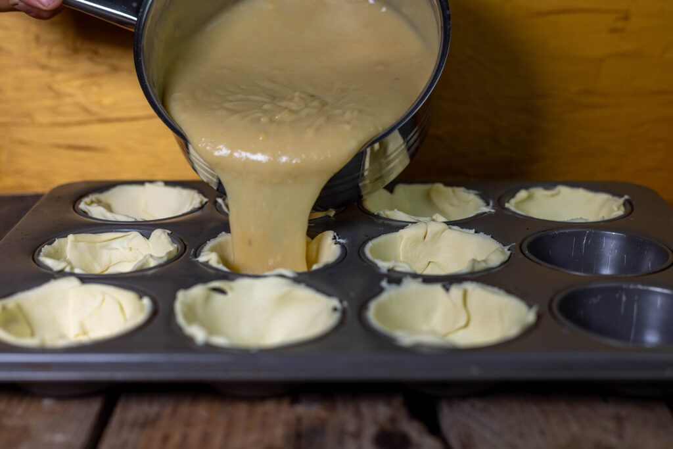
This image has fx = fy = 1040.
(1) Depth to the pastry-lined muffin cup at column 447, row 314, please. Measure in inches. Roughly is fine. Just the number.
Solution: 17
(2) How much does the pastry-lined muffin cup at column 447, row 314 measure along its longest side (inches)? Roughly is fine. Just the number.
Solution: 3
